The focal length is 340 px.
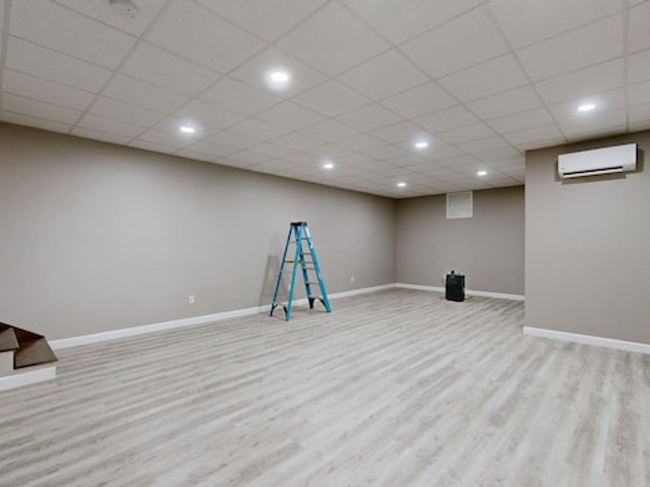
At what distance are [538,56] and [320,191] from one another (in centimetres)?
542

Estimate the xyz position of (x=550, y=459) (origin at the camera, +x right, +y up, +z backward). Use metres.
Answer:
(1.33, -1.27, -1.92)

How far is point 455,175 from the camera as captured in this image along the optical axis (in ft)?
20.7

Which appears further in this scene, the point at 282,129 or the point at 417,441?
the point at 282,129

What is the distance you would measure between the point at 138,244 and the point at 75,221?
30.2 inches

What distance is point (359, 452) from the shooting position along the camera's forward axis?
2040 mm

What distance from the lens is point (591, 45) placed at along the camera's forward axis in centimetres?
214

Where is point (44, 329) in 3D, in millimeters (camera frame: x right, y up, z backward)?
(-3223, -991, -4111)

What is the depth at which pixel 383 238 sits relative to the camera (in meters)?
9.18

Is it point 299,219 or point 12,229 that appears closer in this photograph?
point 12,229

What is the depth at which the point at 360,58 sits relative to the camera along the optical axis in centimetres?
241

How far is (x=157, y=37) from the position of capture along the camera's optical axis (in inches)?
88.5

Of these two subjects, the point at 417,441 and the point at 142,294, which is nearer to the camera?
the point at 417,441

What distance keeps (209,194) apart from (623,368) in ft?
19.1

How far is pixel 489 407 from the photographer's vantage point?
2.56 meters

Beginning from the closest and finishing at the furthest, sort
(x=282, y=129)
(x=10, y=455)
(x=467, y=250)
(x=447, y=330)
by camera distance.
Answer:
(x=10, y=455), (x=282, y=129), (x=447, y=330), (x=467, y=250)

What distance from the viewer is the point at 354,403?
267cm

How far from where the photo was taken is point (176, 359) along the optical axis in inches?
149

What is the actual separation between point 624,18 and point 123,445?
398 cm

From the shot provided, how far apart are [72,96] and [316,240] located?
4848mm

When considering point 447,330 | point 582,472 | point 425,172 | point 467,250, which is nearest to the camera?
point 582,472

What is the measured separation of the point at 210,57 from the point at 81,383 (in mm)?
3026

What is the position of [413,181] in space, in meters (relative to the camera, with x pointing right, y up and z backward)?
(1.89, 1.30, -7.01)
